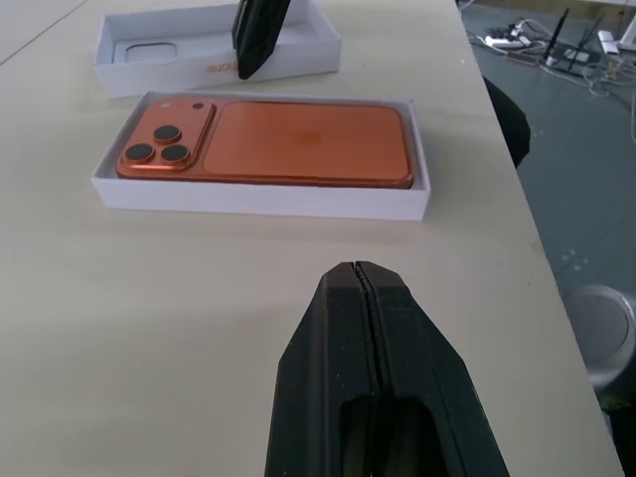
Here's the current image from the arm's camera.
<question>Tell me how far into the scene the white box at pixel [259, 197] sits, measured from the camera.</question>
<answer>203 millimetres from the camera.</answer>
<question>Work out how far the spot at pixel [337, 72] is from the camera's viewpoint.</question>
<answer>Its depth is about 315 millimetres.</answer>
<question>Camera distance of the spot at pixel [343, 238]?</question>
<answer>It's about 202 millimetres away.</answer>
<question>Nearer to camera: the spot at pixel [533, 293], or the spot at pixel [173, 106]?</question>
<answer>It looks like the spot at pixel [533, 293] is nearer.</answer>
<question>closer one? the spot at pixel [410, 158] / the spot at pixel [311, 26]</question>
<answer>The spot at pixel [410, 158] is closest.</answer>
